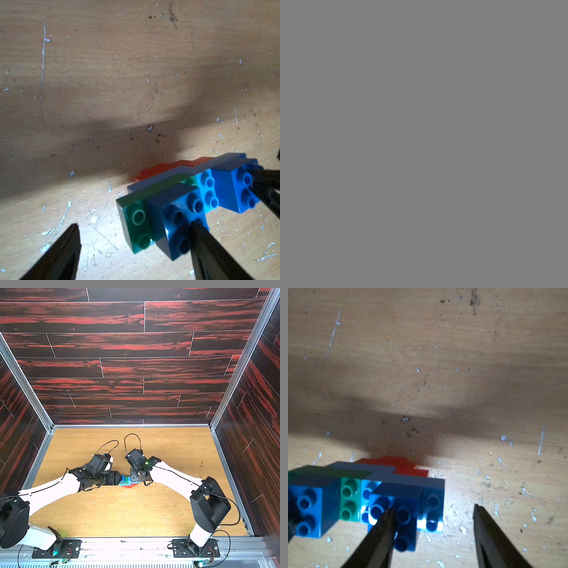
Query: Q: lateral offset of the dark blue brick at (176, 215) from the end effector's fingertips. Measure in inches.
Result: 1.0 inches to the right.
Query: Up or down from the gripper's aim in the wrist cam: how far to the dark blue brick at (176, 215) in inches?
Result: 0.6 inches up.
